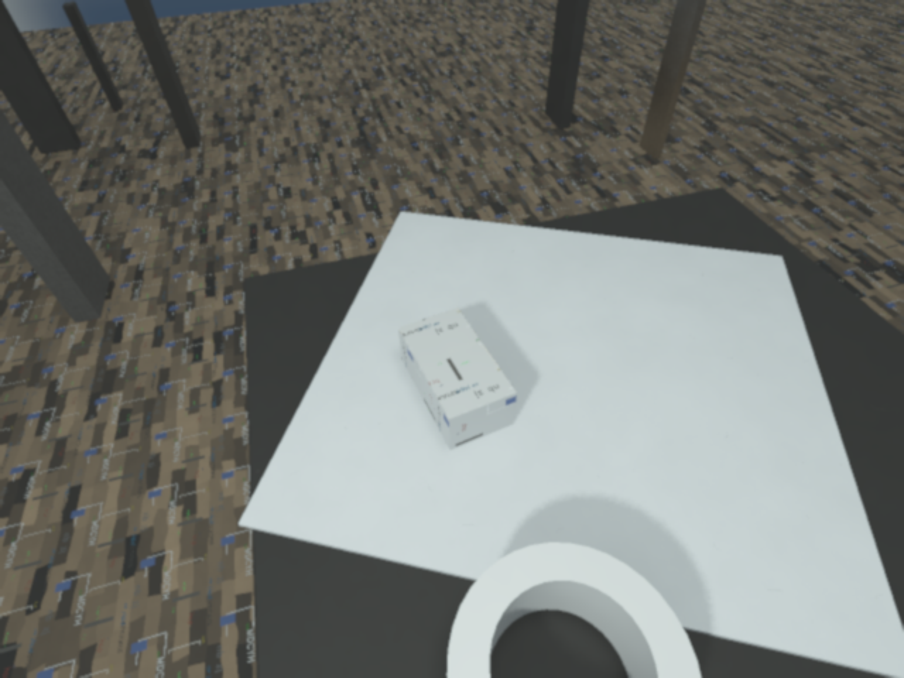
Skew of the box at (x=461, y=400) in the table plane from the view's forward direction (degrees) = 24°
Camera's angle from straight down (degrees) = 43°
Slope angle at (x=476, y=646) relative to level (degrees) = 0°
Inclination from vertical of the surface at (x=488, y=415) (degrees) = 0°
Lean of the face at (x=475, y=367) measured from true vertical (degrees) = 90°
